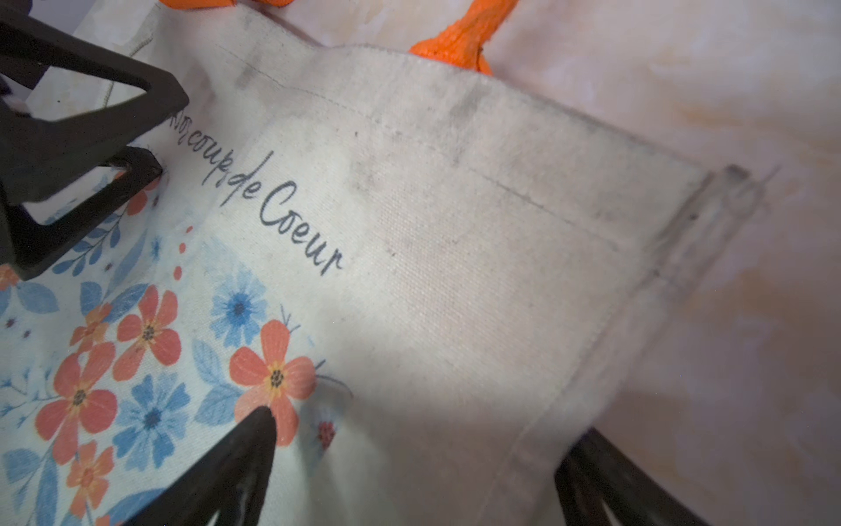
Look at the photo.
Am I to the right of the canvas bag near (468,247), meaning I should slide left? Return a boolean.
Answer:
false
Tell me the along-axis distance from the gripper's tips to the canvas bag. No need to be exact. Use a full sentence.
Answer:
The canvas bag lies ahead of the gripper tips, along the gripper axis, by 19 mm.
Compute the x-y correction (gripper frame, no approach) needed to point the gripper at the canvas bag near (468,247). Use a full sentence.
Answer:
To line the gripper up with the canvas bag near (468,247) in its own frame, it should move 17 mm right and 49 mm up.
